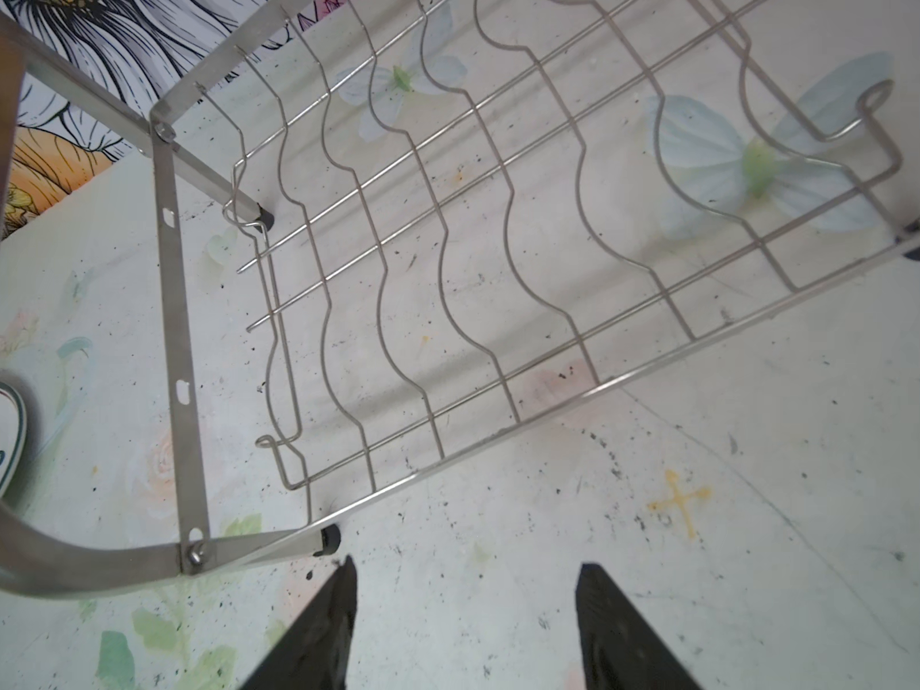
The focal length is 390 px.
Q1. Tell me how to nudge the arm so it's aiming right at the steel dish rack at [594, 336]. No need to be exact.
A1. The move is 67 millimetres right and 12 millimetres up.

Q2. How far past the fingertips, in the pointing direction, is the steel dish rack at [594, 336]? No need to be exact.
A2. Close to 119 millimetres.

